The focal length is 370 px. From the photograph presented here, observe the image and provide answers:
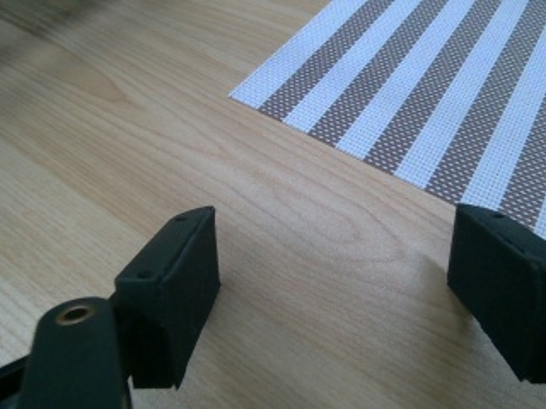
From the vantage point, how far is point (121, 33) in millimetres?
174

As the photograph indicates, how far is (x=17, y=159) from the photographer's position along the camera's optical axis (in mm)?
136

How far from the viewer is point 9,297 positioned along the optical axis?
0.108 metres

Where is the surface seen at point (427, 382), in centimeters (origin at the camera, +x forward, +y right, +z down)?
(8.8, 3.8, 4.4)

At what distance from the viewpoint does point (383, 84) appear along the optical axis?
145mm

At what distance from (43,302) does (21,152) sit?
2.39 inches

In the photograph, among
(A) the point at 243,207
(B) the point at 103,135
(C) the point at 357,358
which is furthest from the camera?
(B) the point at 103,135

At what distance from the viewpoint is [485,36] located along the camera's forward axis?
15.8cm

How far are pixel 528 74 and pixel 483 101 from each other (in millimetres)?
28

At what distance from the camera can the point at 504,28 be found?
161 mm

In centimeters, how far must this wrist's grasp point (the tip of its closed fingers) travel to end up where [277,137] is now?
4.1

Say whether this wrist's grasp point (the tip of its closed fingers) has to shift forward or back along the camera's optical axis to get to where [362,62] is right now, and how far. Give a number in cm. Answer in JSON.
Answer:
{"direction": "forward", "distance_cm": 4.2}

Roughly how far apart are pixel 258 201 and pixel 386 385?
64 millimetres

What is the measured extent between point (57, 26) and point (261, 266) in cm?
15.7

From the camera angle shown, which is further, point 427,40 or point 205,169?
point 427,40

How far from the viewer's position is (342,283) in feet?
0.337

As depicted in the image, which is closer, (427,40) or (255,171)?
(255,171)

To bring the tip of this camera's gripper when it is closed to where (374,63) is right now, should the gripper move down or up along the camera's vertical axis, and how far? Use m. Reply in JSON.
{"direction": "up", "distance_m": 0.066}

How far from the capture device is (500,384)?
86mm

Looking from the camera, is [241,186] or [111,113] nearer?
[241,186]

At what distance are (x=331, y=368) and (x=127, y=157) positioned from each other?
96mm

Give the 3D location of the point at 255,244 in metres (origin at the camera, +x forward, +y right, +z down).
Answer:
(0.111, -0.005, 0.012)

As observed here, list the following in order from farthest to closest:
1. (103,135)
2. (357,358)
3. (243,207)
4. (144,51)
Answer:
1. (144,51)
2. (103,135)
3. (243,207)
4. (357,358)

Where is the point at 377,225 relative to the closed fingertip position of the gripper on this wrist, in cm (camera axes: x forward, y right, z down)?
(0.0, 1.4, 0.0)

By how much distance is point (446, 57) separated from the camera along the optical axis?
0.152 m

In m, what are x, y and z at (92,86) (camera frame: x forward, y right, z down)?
(0.155, -0.072, -0.048)
